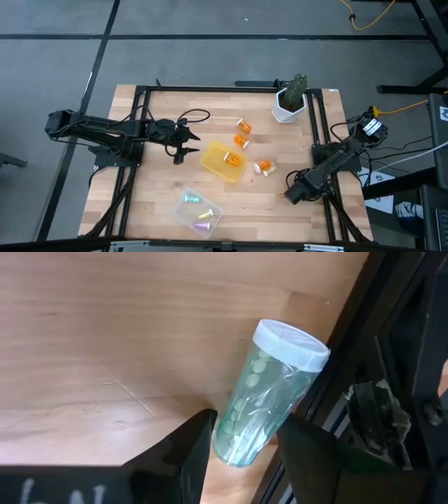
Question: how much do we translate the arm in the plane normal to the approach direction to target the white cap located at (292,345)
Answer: right: 1.1 cm and up: 4.0 cm

